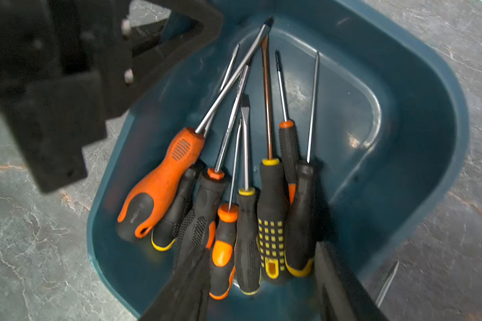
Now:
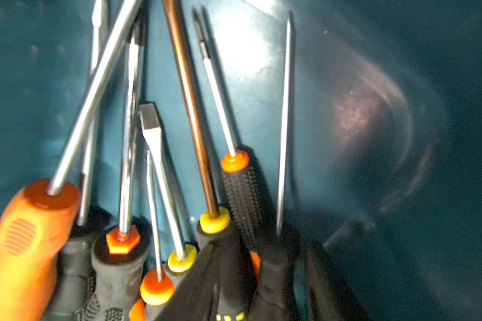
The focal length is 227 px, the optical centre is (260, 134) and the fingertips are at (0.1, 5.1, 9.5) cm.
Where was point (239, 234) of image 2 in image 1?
[283, 172]
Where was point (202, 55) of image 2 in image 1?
[277, 70]
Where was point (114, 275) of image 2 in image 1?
[209, 190]
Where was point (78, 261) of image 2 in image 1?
[186, 185]
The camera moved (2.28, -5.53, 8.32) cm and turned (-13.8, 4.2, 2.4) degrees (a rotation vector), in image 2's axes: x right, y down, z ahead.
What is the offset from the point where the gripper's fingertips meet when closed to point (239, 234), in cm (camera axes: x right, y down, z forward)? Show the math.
Match in image 1: (283, 172)
Lens distortion: small
Without the rotation = (283, 172) rotated by (13.8, -4.2, -2.4) degrees = (266, 116)
Parallax in y = 116 - 234 = -118 px
Pixels from centre = 116 - 134 = -18 px
Depth = (focal length · move down - pixels from centre · move ahead) / parallax = (227 · (-5.53) - (-18) · 8.32) / (-118) = (-1255.31 - (-149.76)) / (-118) = -1105.55 / (-118) = 9.4 cm
Right of the camera ≈ -0.9 cm
Down from the camera ≈ 3.9 cm
From the fingertips = (right, down, depth) - fingertips = (-0.9, 3.9, 9.4) - (0.1, 5.1, 9.5) = (-1.0, -1.2, -0.1) cm
Would the fingertips close on that exact spot? maybe
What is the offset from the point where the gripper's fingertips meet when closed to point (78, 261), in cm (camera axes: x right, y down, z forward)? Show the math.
Match in image 1: (186, 185)
Lens distortion: small
Without the rotation = (186, 185) rotated by (13.8, -4.2, -2.4) degrees = (170, 133)
Parallax in y = 133 - 261 = -128 px
Pixels from centre = 133 - 134 = -1 px
Depth = (focal length · move down - pixels from centre · move ahead) / parallax = (227 · (-5.53) - (-1) · 8.32) / (-128) = (-1255.31 - (-8.32)) / (-128) = -1246.99 / (-128) = 9.7 cm
Right of the camera ≈ -7.8 cm
Down from the camera ≈ 5.2 cm
From the fingertips = (right, down, depth) - fingertips = (-7.8, 5.2, 9.7) - (0.1, 5.1, 9.5) = (-7.9, 0.1, 0.2) cm
Would the fingertips close on that exact spot? no
